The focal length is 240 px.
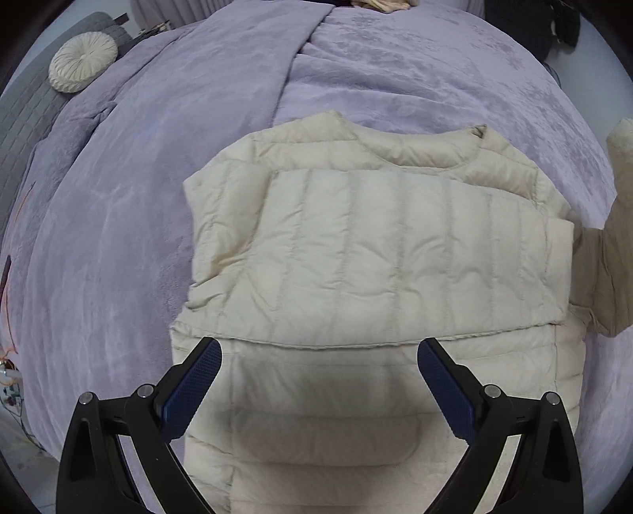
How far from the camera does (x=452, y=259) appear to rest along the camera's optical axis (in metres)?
0.168

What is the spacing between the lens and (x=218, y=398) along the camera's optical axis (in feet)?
0.477

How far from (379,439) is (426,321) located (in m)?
0.095

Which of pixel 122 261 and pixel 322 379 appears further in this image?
pixel 122 261

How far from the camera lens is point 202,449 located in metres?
0.135

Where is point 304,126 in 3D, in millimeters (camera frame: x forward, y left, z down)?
(223, 15, -148)

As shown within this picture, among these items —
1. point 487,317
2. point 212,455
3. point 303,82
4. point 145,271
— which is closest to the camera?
point 212,455

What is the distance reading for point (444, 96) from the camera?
0.249 metres

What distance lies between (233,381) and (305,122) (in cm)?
24.7

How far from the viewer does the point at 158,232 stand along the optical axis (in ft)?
0.690

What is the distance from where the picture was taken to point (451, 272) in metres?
0.168

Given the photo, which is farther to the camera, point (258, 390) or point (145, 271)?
point (145, 271)

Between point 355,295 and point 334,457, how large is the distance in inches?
4.82

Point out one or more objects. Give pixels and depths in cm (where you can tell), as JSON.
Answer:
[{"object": "lilac bedspread", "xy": [118, 221], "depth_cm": 21.9}, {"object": "round cream cushion", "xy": [82, 61]}, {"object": "grey headboard", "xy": [28, 118]}, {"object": "cream quilted puffer jacket", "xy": [356, 253], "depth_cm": 18.1}]

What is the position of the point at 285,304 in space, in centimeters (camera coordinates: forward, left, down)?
(17.9, 2.4, 2.6)

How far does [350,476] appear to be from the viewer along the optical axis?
12.9 cm

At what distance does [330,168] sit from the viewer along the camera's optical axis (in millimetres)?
217

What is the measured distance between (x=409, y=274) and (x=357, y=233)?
50 mm
